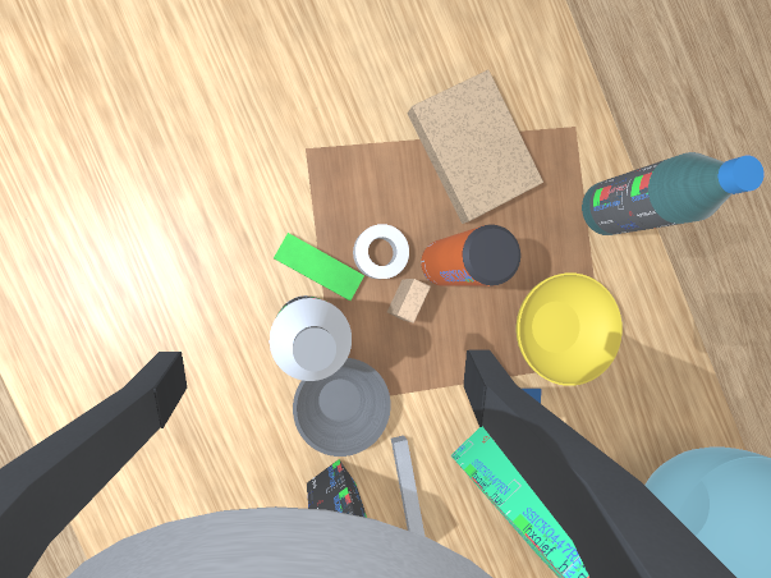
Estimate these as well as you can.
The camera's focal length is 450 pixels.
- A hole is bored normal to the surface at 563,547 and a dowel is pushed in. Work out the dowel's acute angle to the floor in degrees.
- 0°.
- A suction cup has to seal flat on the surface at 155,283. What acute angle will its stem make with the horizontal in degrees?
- 90°.
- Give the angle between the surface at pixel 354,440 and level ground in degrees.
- 53°.
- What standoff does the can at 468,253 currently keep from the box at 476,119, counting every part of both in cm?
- 2.4 cm.
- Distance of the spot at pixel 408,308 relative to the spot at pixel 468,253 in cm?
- 10.0 cm.
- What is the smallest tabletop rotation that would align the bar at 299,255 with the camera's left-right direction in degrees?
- 29°.
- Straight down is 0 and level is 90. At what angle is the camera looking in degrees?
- 12°.
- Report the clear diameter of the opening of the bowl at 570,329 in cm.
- 12.2 cm.
